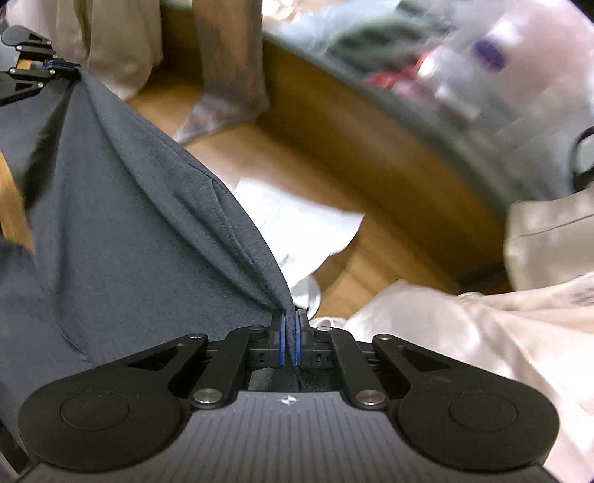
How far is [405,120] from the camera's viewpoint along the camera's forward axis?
0.211m

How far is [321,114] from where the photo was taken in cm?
27.1

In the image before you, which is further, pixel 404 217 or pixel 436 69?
pixel 404 217

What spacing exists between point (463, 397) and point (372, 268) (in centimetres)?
28.0

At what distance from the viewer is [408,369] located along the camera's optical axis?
0.208 feet

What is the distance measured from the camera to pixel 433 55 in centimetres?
15.2

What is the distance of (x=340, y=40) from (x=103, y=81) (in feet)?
1.264

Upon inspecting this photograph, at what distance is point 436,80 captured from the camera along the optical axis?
0.165 meters

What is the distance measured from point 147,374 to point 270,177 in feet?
0.993

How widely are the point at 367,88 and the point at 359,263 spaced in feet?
0.640

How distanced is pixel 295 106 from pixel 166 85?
246mm

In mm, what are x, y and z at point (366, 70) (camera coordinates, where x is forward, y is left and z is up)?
(205, -70, 163)

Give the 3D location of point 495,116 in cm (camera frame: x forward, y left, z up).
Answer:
(14.7, -15.5, 10.1)

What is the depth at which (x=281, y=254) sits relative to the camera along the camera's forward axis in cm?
27.2

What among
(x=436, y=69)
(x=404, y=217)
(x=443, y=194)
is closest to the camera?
(x=436, y=69)

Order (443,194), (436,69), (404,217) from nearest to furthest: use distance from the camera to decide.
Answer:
(436,69) < (443,194) < (404,217)

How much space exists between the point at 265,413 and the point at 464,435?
1.69 inches

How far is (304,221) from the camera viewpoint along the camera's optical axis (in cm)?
29.7

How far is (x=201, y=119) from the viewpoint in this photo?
0.346 meters

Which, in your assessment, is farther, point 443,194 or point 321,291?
point 321,291

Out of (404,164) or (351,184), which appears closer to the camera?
(404,164)

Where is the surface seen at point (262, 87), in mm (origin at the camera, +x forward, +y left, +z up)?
(290, 30, 194)

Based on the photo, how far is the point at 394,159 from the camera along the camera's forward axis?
25.1cm
